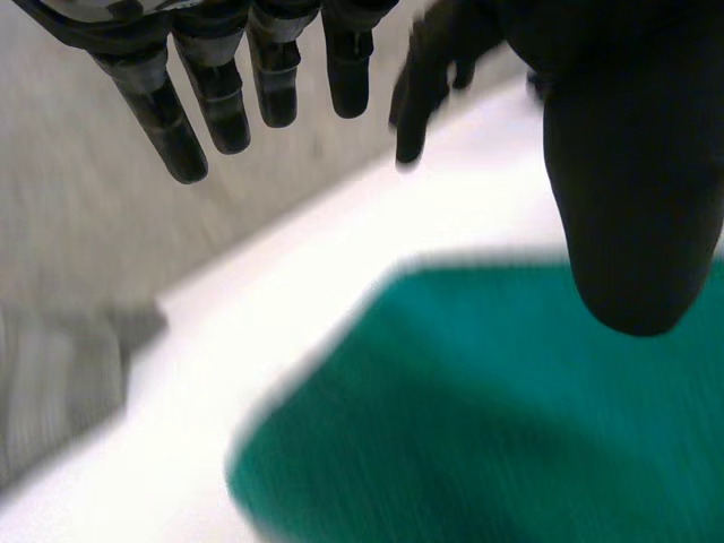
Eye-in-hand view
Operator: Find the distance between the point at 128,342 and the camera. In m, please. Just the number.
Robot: 0.456
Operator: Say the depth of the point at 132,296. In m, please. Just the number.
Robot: 0.611
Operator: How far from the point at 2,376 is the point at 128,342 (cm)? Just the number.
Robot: 12.4
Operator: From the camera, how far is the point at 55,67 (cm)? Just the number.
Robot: 52.3
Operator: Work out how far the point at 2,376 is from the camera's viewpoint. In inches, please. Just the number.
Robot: 13.3
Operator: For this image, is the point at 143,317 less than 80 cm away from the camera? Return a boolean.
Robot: True
